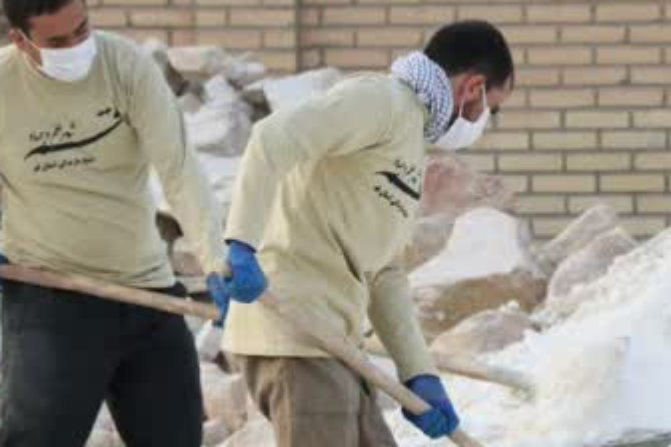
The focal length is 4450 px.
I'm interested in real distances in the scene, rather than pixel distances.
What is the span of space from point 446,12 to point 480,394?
713cm

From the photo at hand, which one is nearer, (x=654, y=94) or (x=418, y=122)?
(x=418, y=122)

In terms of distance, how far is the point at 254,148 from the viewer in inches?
349

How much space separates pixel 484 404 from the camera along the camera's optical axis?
14.5 meters

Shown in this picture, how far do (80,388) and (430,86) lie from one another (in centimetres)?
170

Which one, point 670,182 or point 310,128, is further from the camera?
point 670,182

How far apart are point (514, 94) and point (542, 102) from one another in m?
0.18

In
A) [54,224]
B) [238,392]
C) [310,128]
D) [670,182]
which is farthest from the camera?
[670,182]

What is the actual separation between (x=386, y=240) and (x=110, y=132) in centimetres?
152

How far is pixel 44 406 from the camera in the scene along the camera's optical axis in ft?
34.8

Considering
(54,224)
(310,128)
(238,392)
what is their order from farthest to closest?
(238,392) → (54,224) → (310,128)

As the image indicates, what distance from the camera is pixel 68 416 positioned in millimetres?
10670

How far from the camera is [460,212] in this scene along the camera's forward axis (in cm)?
1931

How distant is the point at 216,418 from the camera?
16136mm

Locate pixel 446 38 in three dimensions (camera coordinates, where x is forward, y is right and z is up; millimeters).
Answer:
(9537, 238, 396)

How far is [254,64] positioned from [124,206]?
31.3 ft

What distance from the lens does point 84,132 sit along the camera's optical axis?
1083 cm

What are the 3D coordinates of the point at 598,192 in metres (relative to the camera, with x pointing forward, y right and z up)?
(21.68, 1.28, 0.15)

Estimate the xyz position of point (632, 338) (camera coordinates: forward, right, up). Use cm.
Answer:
(1416, 94, -37)

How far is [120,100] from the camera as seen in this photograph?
1087cm

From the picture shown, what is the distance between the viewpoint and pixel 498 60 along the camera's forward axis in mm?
9558

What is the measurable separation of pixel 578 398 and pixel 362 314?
419 centimetres

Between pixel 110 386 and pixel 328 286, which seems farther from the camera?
pixel 110 386
